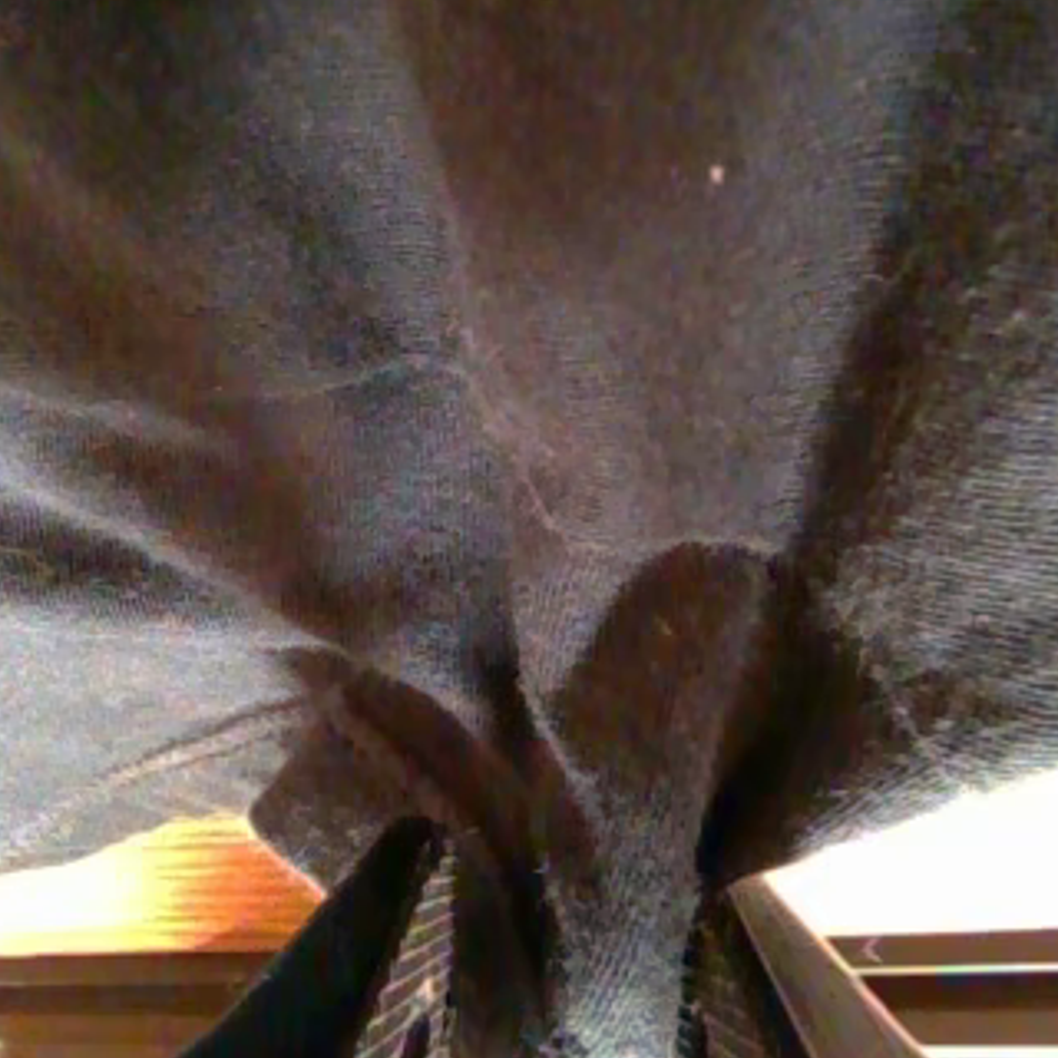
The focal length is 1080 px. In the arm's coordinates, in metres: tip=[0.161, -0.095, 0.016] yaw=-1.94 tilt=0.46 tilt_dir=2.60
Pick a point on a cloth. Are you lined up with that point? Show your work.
Cloth: pixel (560, 371)
Where the gripper would land: (562, 844)
Gap right in the picture ≈ -0.003 m
Gap up in the picture ≈ 0.038 m
Picture right, in the arm's axes = (cos(yaw), sin(yaw)) = (cos(-1.94), sin(-1.94)) = (-0.361, -0.933)
Picture up, in the arm's axes = (-sin(yaw), cos(yaw)) = (0.933, -0.361)
Move = gap right * picture right + gap up * picture up = -0.003 * (-0.361, -0.933) + 0.038 * (0.933, -0.361) = (0.037, -0.011) m
New position = tip + move = (0.161, -0.095) + (0.037, -0.011) = (0.198, -0.106) m
Distance to move = sqrt(0.037^2 + (-0.011)^2) = 0.039 m
Lined up (within 0.02 m)? 0.039 >= 0.02, so no
